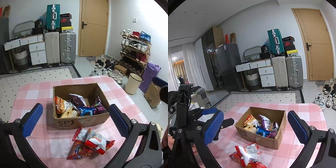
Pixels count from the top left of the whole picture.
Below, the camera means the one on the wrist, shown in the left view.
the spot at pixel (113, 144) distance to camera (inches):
10.8
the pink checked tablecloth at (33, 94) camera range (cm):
46.5
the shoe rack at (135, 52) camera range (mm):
1609
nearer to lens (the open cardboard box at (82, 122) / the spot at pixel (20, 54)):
open cardboard box at (82, 122)
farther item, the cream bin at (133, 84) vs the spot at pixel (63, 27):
spot at pixel (63, 27)
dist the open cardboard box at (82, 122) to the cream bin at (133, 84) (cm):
131.4
